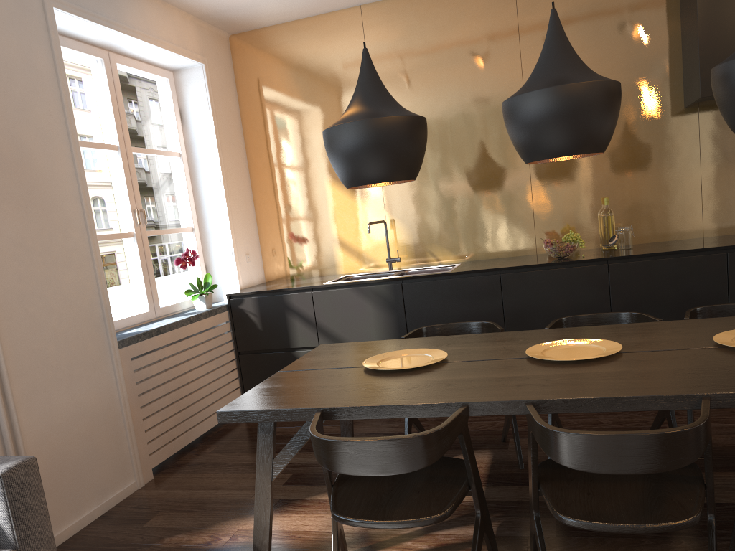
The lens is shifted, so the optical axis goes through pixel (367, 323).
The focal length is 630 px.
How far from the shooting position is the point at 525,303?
3.93m

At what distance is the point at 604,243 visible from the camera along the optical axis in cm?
426

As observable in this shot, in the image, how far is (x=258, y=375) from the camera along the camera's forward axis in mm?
4532

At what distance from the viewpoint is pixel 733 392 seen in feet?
5.86

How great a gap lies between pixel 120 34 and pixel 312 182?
170 cm

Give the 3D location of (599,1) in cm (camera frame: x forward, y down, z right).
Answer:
(412, -209, 151)

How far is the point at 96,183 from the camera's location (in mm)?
45265

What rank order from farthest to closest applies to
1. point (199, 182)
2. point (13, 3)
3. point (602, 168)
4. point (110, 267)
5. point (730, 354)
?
point (110, 267), point (199, 182), point (602, 168), point (13, 3), point (730, 354)

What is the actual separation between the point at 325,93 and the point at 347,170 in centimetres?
259

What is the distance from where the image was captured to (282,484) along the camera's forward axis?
3264 millimetres

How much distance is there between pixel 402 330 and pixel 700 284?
1.78 meters

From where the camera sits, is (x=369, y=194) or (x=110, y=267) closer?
(x=369, y=194)

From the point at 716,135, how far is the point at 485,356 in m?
2.69

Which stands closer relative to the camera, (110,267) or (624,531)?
(624,531)

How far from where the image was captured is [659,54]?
4083 millimetres

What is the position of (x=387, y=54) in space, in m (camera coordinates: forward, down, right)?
(4.55, -1.93, 0.14)

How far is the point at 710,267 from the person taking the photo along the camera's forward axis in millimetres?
3602

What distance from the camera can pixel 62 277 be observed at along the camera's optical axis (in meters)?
3.04

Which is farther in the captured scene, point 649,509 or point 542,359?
point 542,359

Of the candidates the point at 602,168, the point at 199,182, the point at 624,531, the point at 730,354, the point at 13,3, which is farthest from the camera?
the point at 199,182

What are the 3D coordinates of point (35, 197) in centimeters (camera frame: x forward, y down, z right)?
(292, -58, -153)

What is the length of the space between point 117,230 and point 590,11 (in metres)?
46.6

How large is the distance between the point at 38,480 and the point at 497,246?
3.38m
